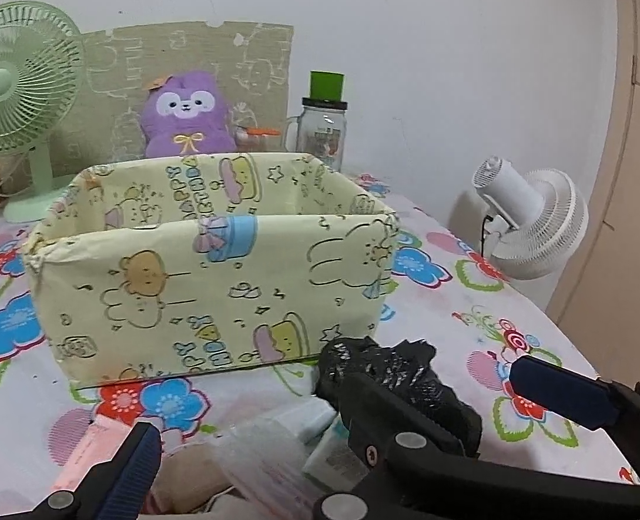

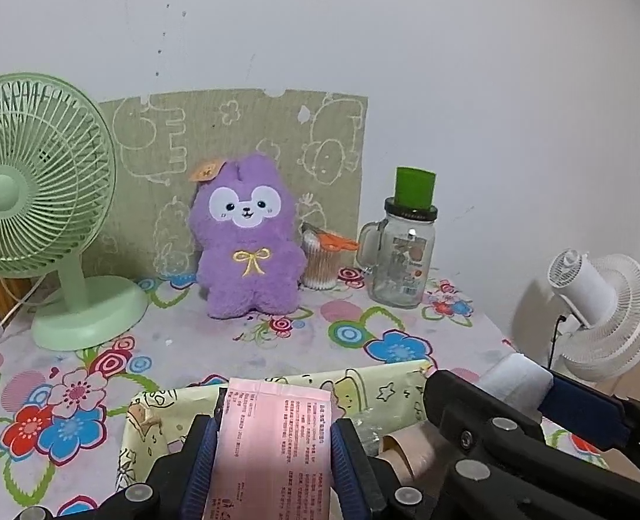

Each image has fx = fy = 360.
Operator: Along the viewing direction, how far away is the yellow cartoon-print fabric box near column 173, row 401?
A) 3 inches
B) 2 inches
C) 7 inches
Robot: C
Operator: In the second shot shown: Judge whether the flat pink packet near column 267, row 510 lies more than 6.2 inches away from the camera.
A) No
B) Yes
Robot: A
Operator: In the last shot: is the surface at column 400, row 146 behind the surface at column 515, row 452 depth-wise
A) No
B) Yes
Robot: B
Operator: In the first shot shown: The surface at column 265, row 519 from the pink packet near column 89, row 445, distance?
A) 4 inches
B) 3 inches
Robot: A
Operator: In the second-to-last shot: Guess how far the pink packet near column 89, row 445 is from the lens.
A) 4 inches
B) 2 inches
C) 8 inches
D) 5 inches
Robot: D
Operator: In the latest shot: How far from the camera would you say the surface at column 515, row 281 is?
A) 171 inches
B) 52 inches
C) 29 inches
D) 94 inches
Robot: C
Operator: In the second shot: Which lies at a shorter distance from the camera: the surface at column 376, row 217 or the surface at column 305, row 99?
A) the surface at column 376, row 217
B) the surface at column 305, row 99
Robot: B
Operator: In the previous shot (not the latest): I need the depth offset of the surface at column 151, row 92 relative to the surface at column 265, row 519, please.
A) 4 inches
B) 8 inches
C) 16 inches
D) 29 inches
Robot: C
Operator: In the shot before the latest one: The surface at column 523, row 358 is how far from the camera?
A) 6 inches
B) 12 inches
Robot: A
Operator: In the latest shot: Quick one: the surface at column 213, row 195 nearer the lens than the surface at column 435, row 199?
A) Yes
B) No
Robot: A
